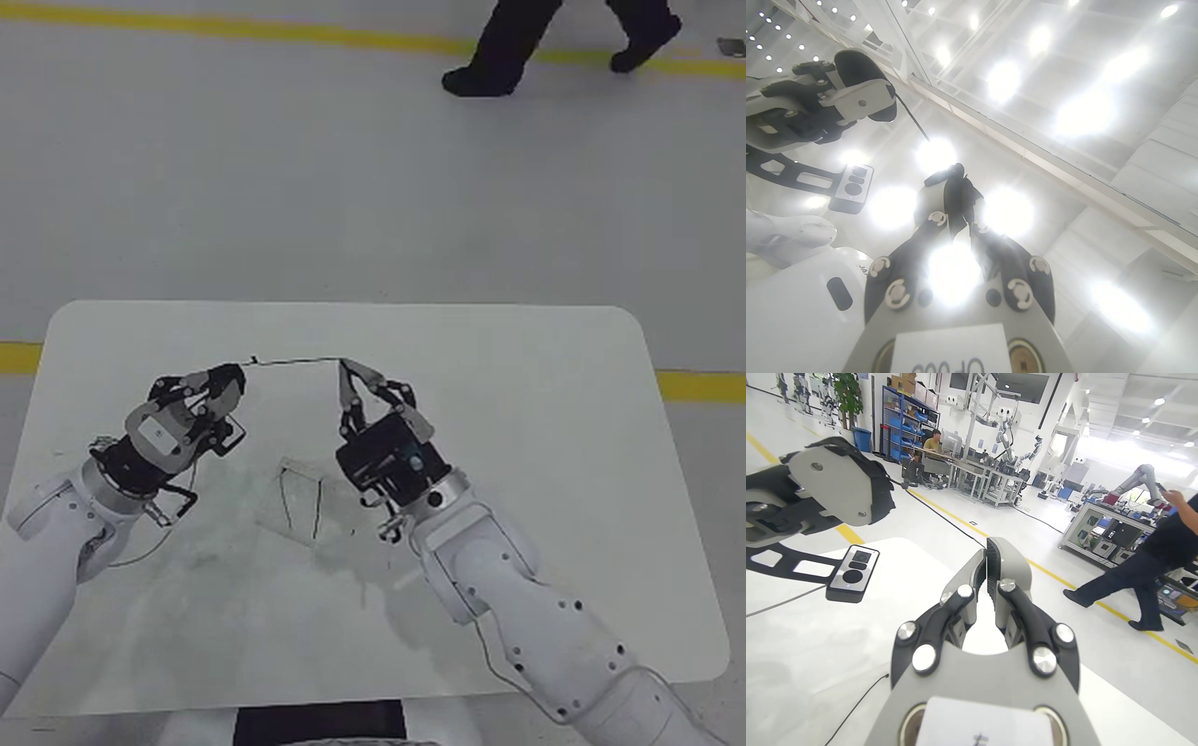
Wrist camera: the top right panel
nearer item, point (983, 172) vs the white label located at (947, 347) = The white label located at (947, 347)
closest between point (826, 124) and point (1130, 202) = Point (826, 124)
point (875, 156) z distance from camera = 14.3 feet
